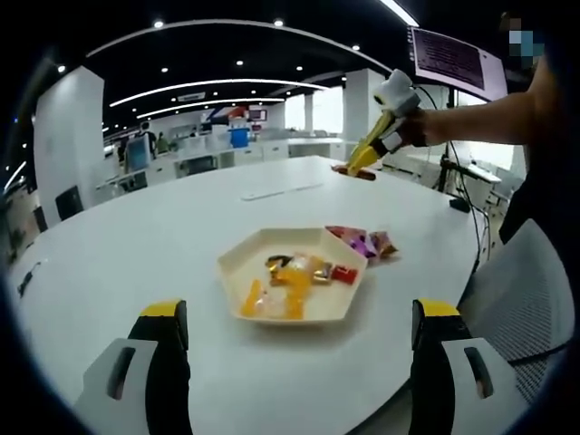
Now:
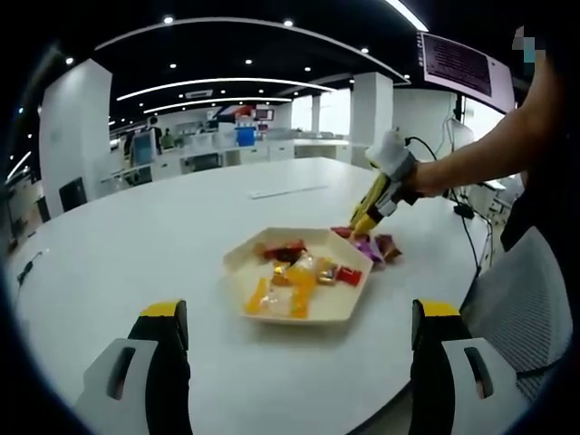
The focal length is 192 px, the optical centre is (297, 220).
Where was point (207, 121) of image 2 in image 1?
[201, 124]
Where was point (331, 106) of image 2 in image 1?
[323, 104]
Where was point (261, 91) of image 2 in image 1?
[253, 91]
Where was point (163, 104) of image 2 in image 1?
[156, 109]
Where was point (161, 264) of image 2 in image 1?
[158, 269]
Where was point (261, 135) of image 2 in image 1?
[255, 136]
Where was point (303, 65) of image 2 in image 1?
[294, 65]
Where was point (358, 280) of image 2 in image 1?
[353, 279]
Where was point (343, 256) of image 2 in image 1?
[337, 254]
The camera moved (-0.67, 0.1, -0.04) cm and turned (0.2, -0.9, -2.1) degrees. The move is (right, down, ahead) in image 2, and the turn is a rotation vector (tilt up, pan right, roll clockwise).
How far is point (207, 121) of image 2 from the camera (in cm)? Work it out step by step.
In image 1: (201, 124)
Lens distortion: too large to triangulate
Depth by eye ≈ 574.7 cm
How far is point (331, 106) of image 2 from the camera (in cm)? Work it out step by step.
In image 1: (323, 104)
Lens distortion: too large to triangulate
Depth by eye ≈ 548.9 cm
